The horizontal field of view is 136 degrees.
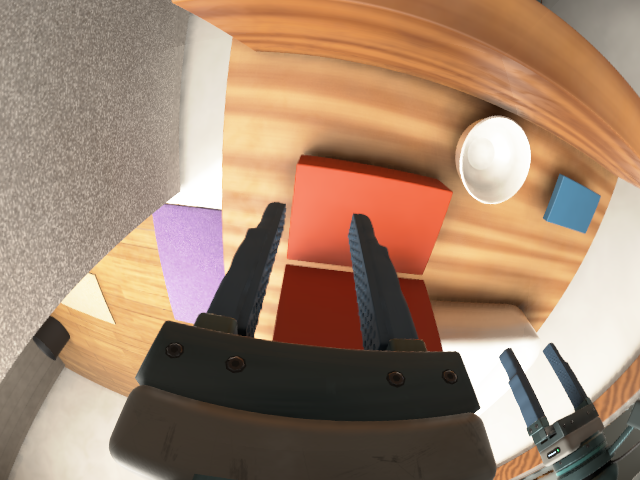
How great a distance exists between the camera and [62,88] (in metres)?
0.350

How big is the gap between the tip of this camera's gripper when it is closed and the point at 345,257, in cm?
16.4

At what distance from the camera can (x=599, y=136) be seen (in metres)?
0.139

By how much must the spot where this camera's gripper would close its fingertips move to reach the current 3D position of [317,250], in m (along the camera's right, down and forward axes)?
(-0.002, 0.025, 0.153)

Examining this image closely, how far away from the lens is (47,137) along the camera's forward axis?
1.163 ft

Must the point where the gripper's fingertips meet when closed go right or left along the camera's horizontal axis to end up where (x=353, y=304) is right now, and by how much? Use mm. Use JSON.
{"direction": "right", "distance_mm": 38}

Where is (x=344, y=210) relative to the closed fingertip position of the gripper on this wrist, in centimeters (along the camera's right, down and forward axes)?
(2.8, -2.0, 12.7)

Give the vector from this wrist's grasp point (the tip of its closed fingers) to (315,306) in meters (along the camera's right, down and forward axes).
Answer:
(-0.003, 0.083, 0.111)

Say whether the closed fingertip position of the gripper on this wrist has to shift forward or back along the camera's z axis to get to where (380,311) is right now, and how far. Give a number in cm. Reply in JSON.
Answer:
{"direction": "back", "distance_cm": 7.7}

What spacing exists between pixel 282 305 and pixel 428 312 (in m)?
0.168

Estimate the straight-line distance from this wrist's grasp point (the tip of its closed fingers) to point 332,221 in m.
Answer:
0.135

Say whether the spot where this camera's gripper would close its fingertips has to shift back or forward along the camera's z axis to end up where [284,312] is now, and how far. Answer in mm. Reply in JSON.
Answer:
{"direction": "forward", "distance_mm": 99}

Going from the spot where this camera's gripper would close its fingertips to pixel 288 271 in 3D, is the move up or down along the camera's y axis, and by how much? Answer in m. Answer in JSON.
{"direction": "down", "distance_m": 0.049}

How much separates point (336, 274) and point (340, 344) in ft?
0.308

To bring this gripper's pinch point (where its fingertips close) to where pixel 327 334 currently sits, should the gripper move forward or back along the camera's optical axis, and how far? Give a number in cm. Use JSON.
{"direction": "forward", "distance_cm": 8.6}

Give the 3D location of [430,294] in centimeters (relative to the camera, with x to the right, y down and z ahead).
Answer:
(18.6, 9.2, 42.0)

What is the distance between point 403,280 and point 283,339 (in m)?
0.169

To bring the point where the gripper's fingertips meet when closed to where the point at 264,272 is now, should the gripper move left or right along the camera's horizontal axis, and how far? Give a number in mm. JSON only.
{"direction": "left", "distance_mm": 21}

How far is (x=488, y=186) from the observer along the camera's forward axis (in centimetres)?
30.4

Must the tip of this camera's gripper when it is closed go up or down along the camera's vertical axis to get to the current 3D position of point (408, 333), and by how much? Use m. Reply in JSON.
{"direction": "down", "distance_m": 0.043}
